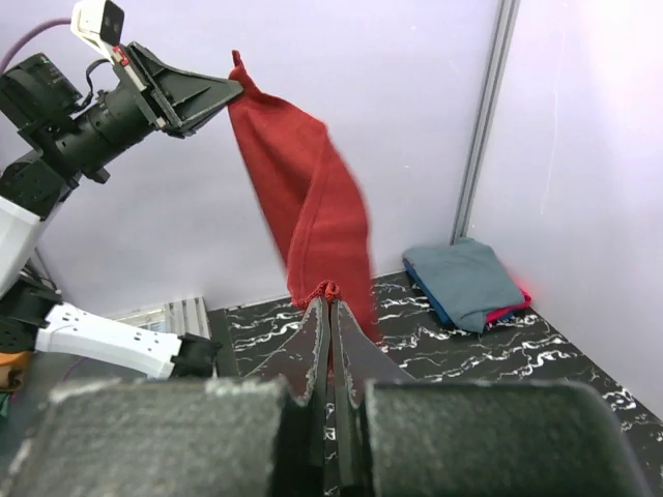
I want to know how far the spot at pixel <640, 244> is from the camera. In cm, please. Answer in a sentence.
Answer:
Measured from the camera, the spot at pixel <640, 244> is 70.2 cm away.
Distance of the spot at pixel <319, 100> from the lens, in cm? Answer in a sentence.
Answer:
Looking through the camera, the spot at pixel <319, 100> is about 84.3 cm away.
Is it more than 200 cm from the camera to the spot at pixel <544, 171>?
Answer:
no
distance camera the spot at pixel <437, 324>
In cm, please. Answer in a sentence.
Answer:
The camera is separated from the spot at pixel <437, 324> by 93.0 cm.
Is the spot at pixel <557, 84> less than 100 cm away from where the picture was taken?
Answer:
yes
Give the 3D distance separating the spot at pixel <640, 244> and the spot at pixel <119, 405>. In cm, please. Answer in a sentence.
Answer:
A string stretched from the spot at pixel <640, 244> to the spot at pixel <119, 405> would measure 86.7 cm.
